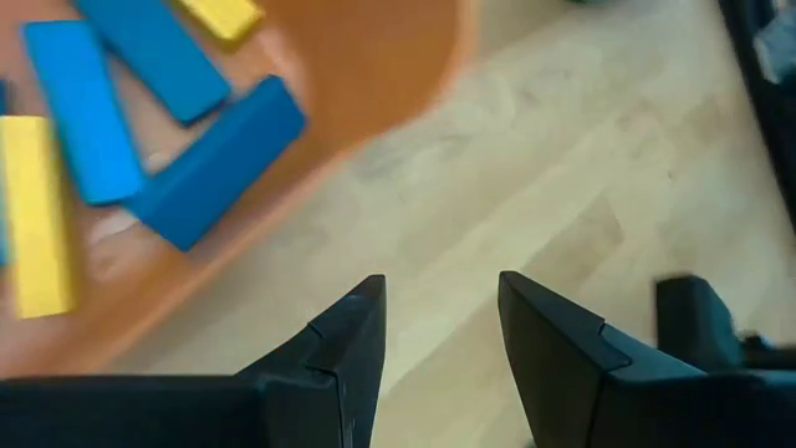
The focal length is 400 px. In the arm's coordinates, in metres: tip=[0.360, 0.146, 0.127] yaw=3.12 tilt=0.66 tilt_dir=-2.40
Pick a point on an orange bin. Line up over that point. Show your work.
Orange bin: at (368, 55)
Where the gripper would land: (306, 281)
Gap right in the image ~ 0.004 m
Gap up in the image ~ 0.095 m
Image right, in the arm's axes = (cos(yaw), sin(yaw)) = (cos(3.12), sin(3.12)) = (-1.000, 0.022)
Image up, in the arm's axes = (-sin(yaw), cos(yaw)) = (-0.022, -1.000)
Move = gap right * image right + gap up * image up = 0.004 * (-1.000, 0.022) + 0.095 * (-0.022, -1.000) = (-0.006, -0.095) m
Goal = tip + move = (0.360, 0.146) + (-0.006, -0.095) = (0.354, 0.051) m
Distance to move = sqrt((-0.006)**2 + (-0.095)**2) = 0.095 m
Already lined up (within 0.02 m)? 0.095 >= 0.02, so no
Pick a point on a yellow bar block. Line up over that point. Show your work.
Yellow bar block: at (29, 148)
Where the gripper would land: (306, 281)
Gap right in the image ~ -0.113 m
Gap up in the image ~ 0.053 m
Image right, in the arm's axes = (cos(yaw), sin(yaw)) = (cos(3.12), sin(3.12)) = (-1.000, 0.022)
Image up, in the arm's axes = (-sin(yaw), cos(yaw)) = (-0.022, -1.000)
Move = gap right * image right + gap up * image up = -0.113 * (-1.000, 0.022) + 0.053 * (-0.022, -1.000) = (0.112, -0.055) m
Goal = tip + move = (0.360, 0.146) + (0.112, -0.055) = (0.472, 0.091) m
Distance to move = sqrt(0.112**2 + (-0.055)**2) = 0.125 m
Already lined up (within 0.02 m)? 0.125 >= 0.02, so no
